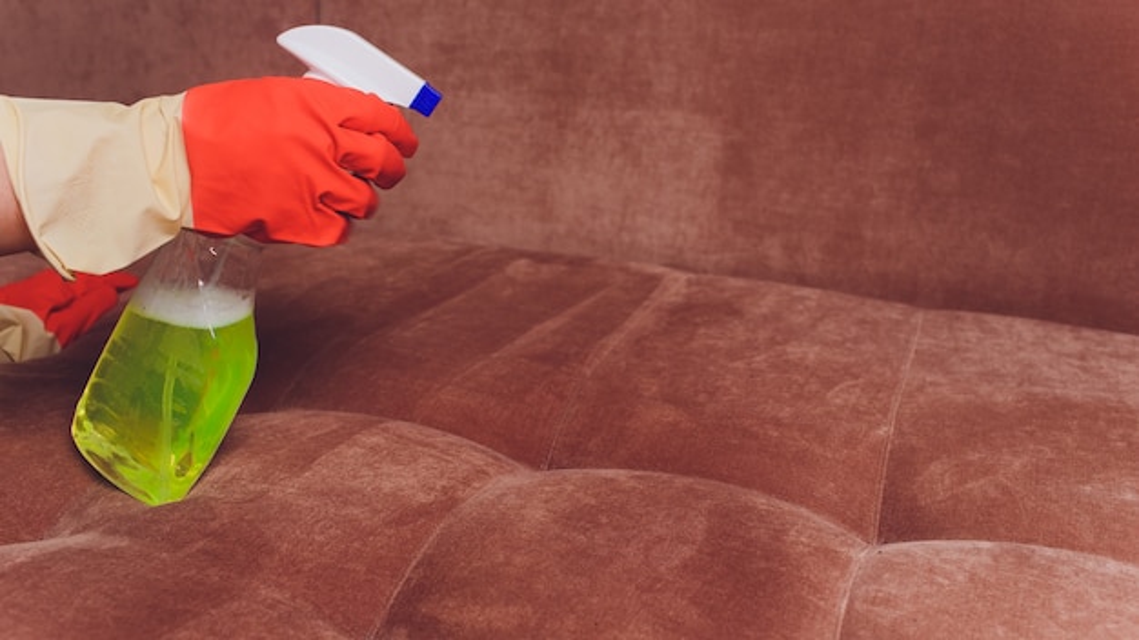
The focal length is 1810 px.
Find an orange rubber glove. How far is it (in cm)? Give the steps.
Position in the image: (290, 157)
Endpoints: (188, 160), (413, 153)
Apparent span = √((413 - 188)² + (160 - 153)²) = 225 px
Actual span ≈ 11.3 cm
Depth = focal length · actual span / apparent span = 1810 · 11.3 / 225 = 90.9 cm
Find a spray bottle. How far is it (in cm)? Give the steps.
Position in the image: (202, 320)
Endpoints: (111, 480), (366, 40)
Apparent span = √((366 - 111)² + (480 - 40)²) = 509 px
Actual span ≈ 26.4 cm
Depth = focal length · actual span / apparent span = 1810 · 26.4 / 509 = 93.9 cm
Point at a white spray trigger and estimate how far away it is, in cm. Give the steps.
Position in the image: (357, 66)
Endpoints: (282, 33), (437, 102)
Apparent span = √((437 - 282)² + (102 - 33)²) = 170 px
Actual span ≈ 8.8 cm
Depth = focal length · actual span / apparent span = 1810 · 8.8 / 170 = 93.7 cm
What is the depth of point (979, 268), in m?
1.22
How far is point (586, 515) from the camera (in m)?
0.86
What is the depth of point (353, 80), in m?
0.94
